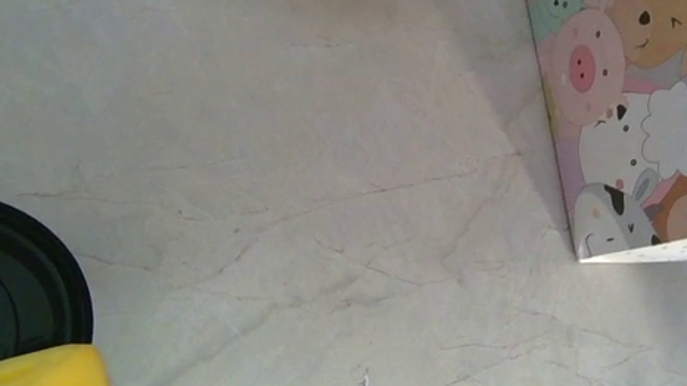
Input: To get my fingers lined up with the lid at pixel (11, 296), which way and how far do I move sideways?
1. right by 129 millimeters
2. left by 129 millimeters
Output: 2
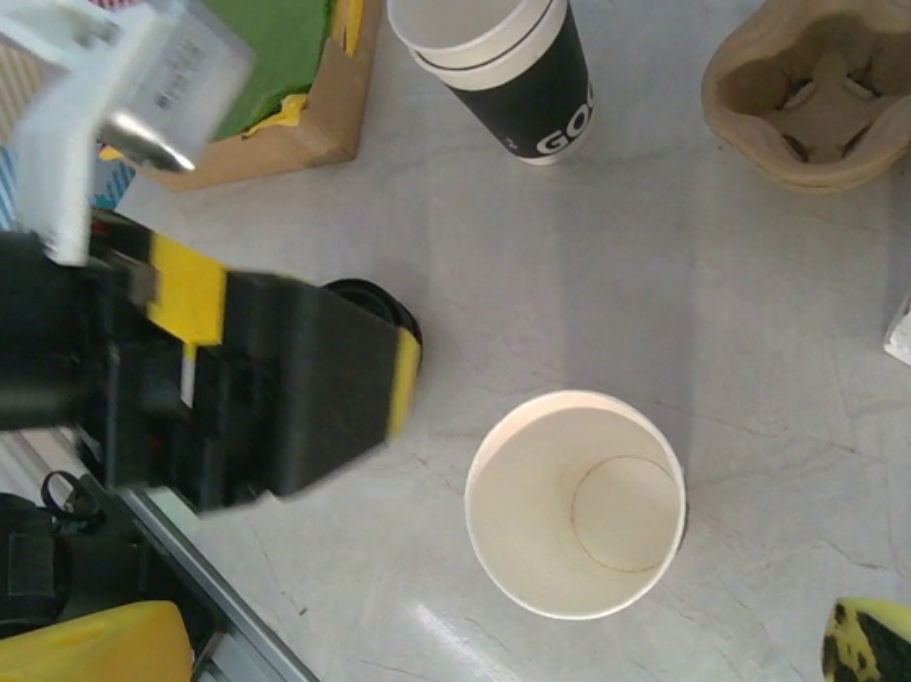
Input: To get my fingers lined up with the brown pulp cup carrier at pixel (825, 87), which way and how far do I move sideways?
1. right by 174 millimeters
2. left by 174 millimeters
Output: 1
